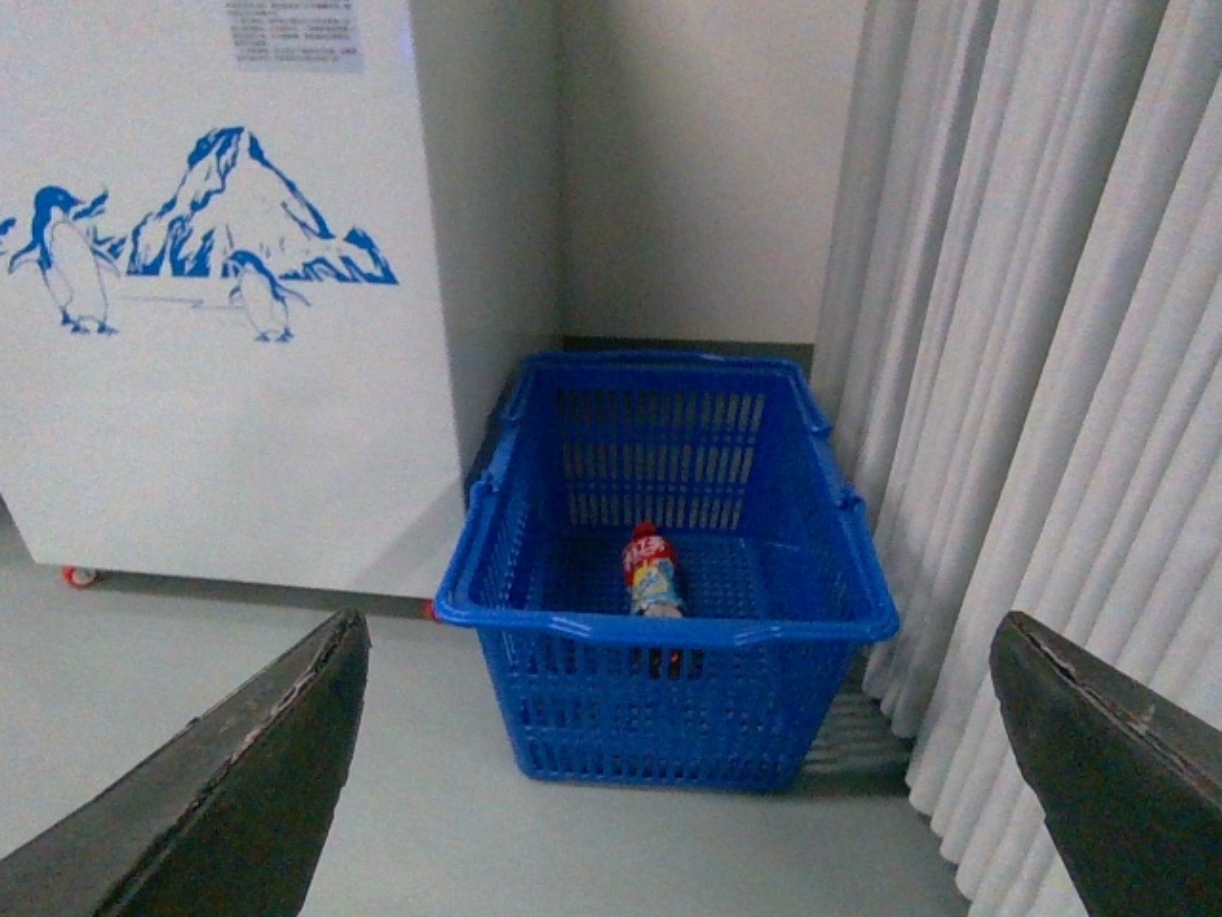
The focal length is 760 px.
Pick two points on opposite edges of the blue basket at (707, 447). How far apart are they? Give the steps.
Actual size ~ 33.2 cm
Edge pixels: (453, 559), (882, 578)
Apparent size = sqrt((882 - 453)**2 + (578 - 559)**2) = 429 px
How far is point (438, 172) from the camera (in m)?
0.612
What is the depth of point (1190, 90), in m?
0.361
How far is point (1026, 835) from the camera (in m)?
0.528
